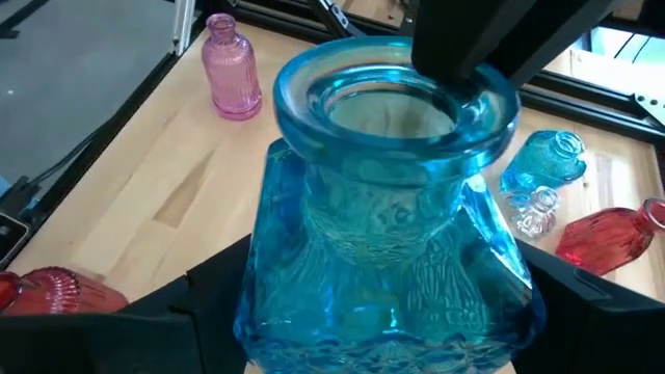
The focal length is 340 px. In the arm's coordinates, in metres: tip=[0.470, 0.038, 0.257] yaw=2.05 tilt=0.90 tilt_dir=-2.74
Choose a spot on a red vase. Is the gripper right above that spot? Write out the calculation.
Red vase: pixel (606, 239)
Going straight down, the gripper lands at: (372, 244)
Offset right in the picture ≈ 0.299 m
Offset up in the picture ≈ 0.096 m
Picture right, in the arm's axes = (cos(yaw), sin(yaw)) = (cos(2.05), sin(2.05)) = (-0.461, 0.887)
Picture up, in the arm's axes = (-sin(yaw), cos(yaw)) = (-0.887, -0.461)
Move = offset right · picture right + offset up · picture up = 0.299 · (-0.461, 0.887) + 0.096 · (-0.887, -0.461) = (-0.223, 0.221) m
Goal = tip + move = (0.470, 0.038) + (-0.223, 0.221) = (0.247, 0.259) m
Length of the move = √((-0.223)² + 0.221²) = 0.314 m
Lined up (within 0.02 m)? 0.314 ≥ 0.02, so no
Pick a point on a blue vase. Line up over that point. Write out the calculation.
Blue vase: pixel (546, 165)
Going straight down, the gripper lands at: (372, 244)
Offset right in the picture ≈ 0.242 m
Offset up in the picture ≈ 0.174 m
Picture right, in the arm's axes = (cos(yaw), sin(yaw)) = (cos(2.05), sin(2.05)) = (-0.461, 0.887)
Picture up, in the arm's axes = (-sin(yaw), cos(yaw)) = (-0.887, -0.461)
Move = offset right · picture right + offset up · picture up = 0.242 · (-0.461, 0.887) + 0.174 · (-0.887, -0.461) = (-0.266, 0.134) m
Goal = tip + move = (0.470, 0.038) + (-0.266, 0.134) = (0.204, 0.172) m
Length of the move = √((-0.266)² + 0.134²) = 0.298 m
Already lined up (within 0.02 m)? 0.298 ≥ 0.02, so no
